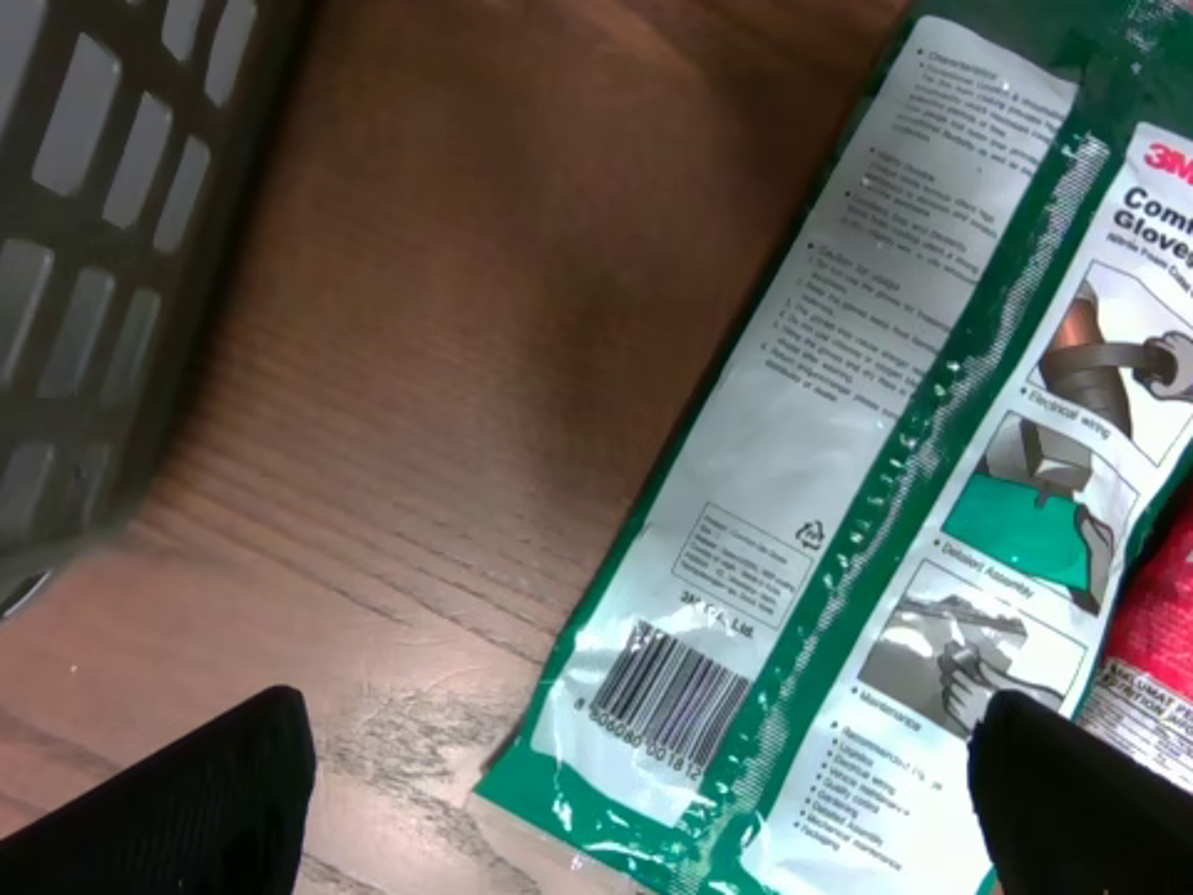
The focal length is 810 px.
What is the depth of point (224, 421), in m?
0.235
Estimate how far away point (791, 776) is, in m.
0.223
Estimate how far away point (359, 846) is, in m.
0.233
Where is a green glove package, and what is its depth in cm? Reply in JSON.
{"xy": [1087, 185], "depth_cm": 22.6}
